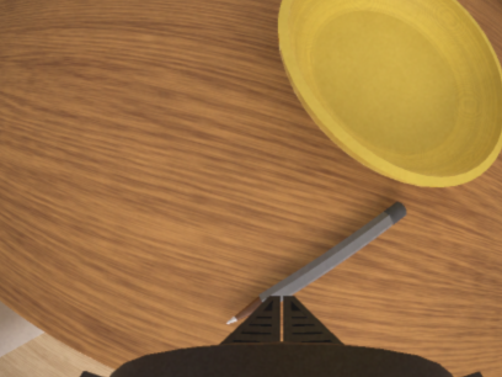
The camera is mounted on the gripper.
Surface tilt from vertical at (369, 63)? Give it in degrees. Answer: 90 degrees
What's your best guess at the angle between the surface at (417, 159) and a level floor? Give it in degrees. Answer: 44 degrees
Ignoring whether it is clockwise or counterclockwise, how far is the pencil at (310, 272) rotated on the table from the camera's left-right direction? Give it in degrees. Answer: 31 degrees
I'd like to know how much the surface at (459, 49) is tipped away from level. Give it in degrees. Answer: 52 degrees
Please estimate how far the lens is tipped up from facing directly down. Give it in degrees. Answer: 6 degrees
